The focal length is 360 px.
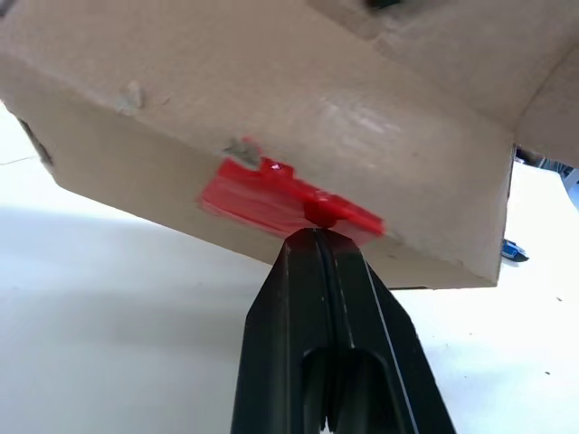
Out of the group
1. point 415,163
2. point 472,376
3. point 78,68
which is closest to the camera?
point 78,68

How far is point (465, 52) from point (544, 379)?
174 millimetres

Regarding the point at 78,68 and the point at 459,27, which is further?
the point at 459,27

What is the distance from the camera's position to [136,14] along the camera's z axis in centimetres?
7.7

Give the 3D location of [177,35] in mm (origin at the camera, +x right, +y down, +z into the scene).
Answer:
(-25, -42, 80)

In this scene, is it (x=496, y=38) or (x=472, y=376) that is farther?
(x=472, y=376)

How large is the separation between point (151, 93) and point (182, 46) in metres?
0.02

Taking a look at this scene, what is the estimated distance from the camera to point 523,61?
0.12 meters

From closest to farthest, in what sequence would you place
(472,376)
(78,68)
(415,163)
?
(78,68)
(415,163)
(472,376)

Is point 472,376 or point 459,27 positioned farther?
point 472,376

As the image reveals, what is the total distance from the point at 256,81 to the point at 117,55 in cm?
3.1

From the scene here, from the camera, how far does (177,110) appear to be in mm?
74

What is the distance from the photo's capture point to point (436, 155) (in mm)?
110

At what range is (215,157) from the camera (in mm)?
75

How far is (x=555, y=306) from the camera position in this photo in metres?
0.25

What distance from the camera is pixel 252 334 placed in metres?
0.06

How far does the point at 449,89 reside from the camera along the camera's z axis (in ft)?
0.41

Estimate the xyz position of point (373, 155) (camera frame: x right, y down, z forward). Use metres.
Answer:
(0.023, -0.017, 0.098)

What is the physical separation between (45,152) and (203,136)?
5.0 centimetres

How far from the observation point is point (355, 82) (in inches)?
4.20

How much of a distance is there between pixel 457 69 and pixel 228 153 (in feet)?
0.31

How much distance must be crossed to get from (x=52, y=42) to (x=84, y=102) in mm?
13

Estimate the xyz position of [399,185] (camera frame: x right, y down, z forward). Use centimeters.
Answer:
(3.0, -0.9, 9.8)
